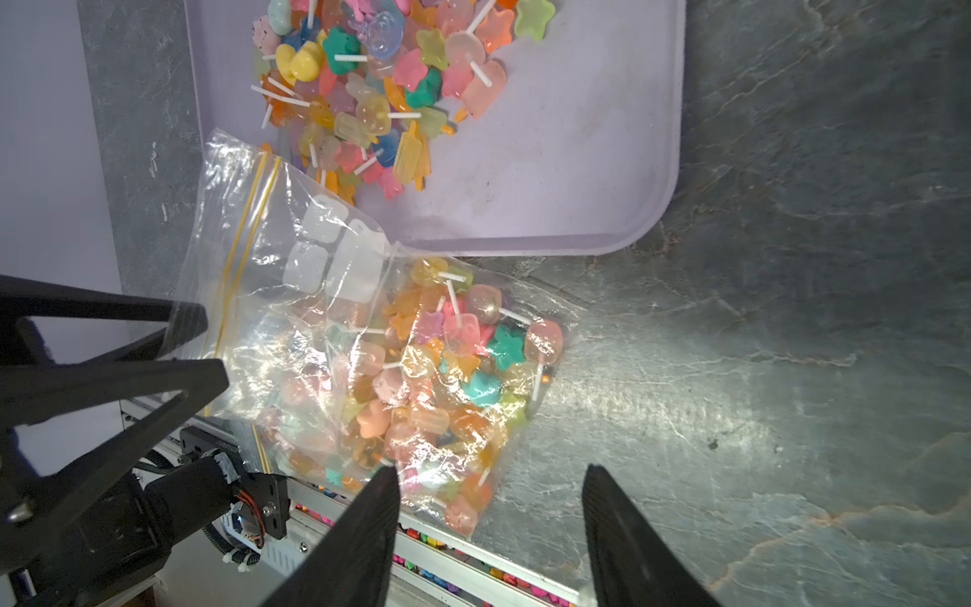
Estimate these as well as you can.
Query: Give the lateral move that would center the gripper on the ziploc bag seen at (x=433, y=384). Reply in plain English.
Result: Something like 34 mm left.
Query: Vertical offset of the lilac tray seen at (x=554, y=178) w.r.t. gripper axis, end-effector frame. Reply in plain English.
Result: 60 mm up in the tool frame.
Query: How far must I translate sideways so my jaws align with the lilac tray? Reply in plain English.
Result: Close to 35 mm right.
Query: Report the distance the lilac tray lies ahead of the fingertips along the gripper's heading. Reply in plain English.
Result: Close to 126 mm.
Query: In the direction the fingers point, how far is the ziploc bag seen at (x=433, y=384) ahead of the jaws? Reply in plain English.
Result: 102 mm ahead.
